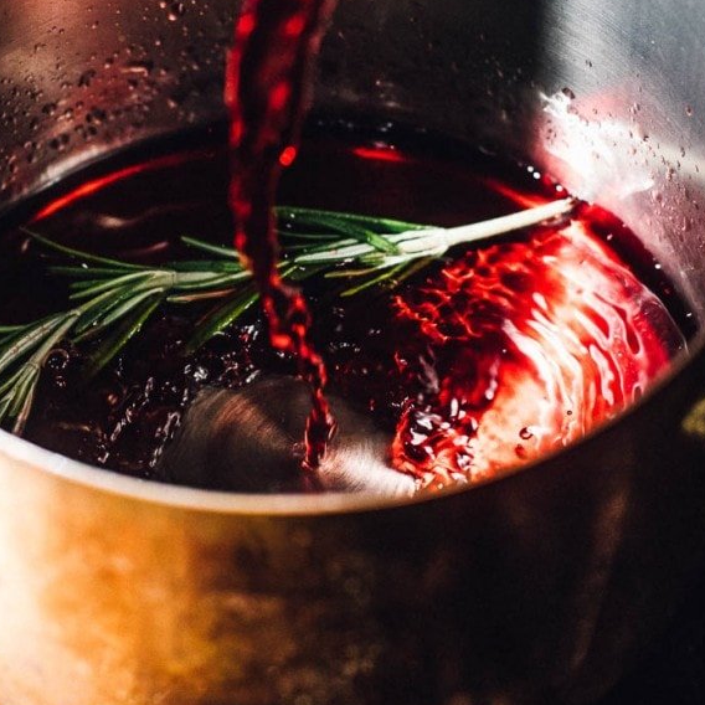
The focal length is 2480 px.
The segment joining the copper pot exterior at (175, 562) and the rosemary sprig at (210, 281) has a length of 14.1cm.
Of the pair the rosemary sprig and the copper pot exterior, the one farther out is the rosemary sprig.
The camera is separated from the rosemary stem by 52.8cm.
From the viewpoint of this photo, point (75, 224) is 53.8cm away.
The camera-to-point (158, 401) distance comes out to 49.0cm.
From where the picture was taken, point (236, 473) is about 46.7cm away.
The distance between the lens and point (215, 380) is 49.2cm.
